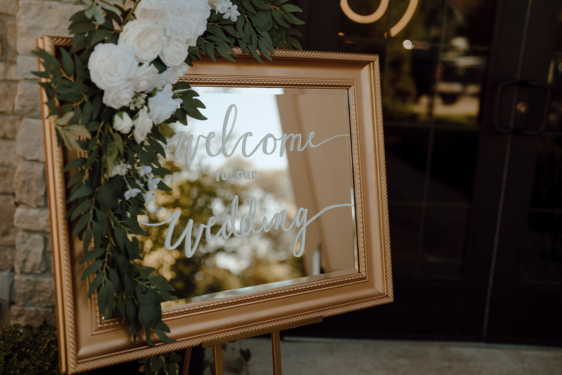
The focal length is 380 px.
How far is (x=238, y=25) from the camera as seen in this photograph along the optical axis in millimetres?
917

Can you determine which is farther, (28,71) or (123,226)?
(28,71)

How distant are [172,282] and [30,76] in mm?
879

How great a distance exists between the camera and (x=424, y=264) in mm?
1874

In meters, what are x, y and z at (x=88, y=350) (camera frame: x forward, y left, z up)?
(0.77, 0.39, -0.33)

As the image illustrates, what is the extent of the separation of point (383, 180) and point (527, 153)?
3.47 ft

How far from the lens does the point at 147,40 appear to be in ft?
2.38

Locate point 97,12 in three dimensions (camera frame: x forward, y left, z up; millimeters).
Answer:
(694, 335, 320)

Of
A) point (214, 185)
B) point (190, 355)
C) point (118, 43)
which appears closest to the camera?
point (118, 43)

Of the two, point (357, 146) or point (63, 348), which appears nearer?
point (63, 348)

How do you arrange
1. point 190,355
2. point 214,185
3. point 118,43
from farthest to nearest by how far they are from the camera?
point 190,355, point 214,185, point 118,43

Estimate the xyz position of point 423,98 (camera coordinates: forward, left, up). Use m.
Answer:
(1.76, -0.66, 0.41)

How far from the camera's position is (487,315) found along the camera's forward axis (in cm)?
185

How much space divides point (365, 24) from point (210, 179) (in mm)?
1129

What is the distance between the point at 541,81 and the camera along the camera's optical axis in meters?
1.66

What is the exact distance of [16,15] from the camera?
49.4 inches

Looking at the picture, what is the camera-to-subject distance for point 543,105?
166 centimetres

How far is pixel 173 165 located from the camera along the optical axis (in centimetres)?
87

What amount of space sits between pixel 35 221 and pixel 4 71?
520 millimetres

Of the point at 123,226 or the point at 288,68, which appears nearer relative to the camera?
the point at 123,226

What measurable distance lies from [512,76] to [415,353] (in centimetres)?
133

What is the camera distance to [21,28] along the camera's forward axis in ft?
3.91

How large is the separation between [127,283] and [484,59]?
1.73 m
